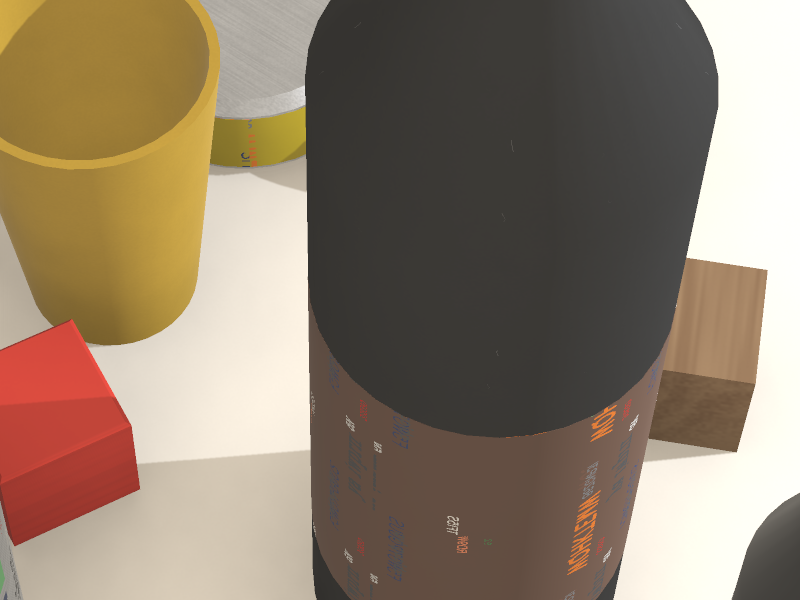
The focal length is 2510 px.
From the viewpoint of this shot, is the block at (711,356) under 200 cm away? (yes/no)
Yes

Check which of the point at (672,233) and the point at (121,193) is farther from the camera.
The point at (121,193)

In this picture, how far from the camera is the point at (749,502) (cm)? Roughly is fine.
74 cm

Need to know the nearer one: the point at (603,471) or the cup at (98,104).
The point at (603,471)

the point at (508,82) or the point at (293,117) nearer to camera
The point at (508,82)

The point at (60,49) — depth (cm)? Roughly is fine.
73 cm

